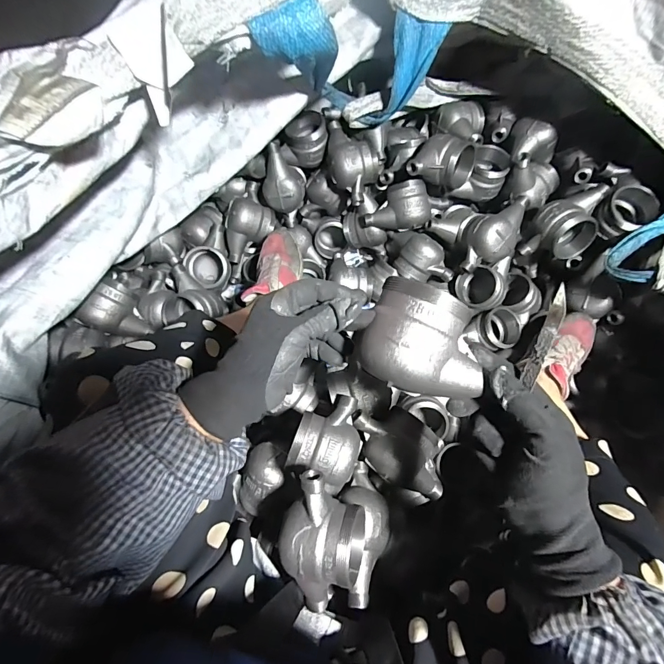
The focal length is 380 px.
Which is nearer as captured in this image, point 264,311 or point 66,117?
point 264,311

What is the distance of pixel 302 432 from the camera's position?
0.460 m

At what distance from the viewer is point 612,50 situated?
1.734 feet

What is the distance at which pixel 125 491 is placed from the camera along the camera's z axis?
0.258m

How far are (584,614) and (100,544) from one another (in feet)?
1.009

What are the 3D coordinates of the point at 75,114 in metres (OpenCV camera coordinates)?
(-0.264, -0.224, 0.401)

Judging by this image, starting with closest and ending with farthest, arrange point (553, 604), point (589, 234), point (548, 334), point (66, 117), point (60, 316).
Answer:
point (553, 604), point (548, 334), point (66, 117), point (60, 316), point (589, 234)

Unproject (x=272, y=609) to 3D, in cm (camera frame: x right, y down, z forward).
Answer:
(-5.9, 27.4, 37.6)

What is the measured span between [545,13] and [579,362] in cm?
52.1

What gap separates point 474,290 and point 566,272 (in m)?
0.162

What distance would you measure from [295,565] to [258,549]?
0.383ft

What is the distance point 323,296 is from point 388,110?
523 mm

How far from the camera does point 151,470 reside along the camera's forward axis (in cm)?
26.4

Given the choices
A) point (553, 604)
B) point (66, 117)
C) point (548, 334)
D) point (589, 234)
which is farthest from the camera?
point (589, 234)

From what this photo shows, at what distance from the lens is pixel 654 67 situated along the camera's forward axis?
53.0 cm

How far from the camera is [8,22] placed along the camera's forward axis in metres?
1.259

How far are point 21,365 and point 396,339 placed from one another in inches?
18.88

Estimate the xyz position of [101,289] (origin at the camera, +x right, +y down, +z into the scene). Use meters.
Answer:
(-0.366, -0.068, 0.616)

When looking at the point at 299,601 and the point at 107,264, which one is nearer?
the point at 299,601

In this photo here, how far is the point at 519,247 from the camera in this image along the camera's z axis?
697 millimetres

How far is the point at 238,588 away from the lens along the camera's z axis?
0.393 meters

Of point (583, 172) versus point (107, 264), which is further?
point (583, 172)

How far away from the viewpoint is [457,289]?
730 millimetres
